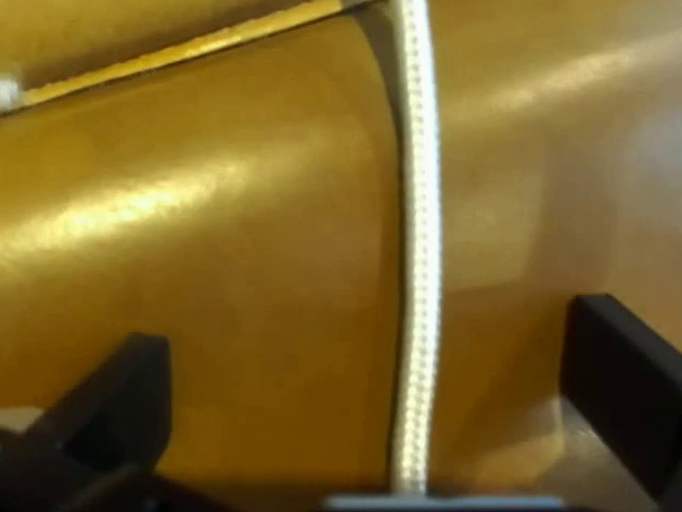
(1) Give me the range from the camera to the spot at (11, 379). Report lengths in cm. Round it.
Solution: Roughly 14 cm.
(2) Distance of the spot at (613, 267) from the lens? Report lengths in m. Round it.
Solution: Maybe 0.18 m.
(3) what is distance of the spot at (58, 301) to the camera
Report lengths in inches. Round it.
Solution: Estimated at 6 in.
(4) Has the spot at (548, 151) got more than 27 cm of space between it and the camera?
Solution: no
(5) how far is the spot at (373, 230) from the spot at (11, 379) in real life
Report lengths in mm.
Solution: Straight line: 79 mm.
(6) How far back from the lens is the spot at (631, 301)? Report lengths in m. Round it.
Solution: It's 0.18 m away.
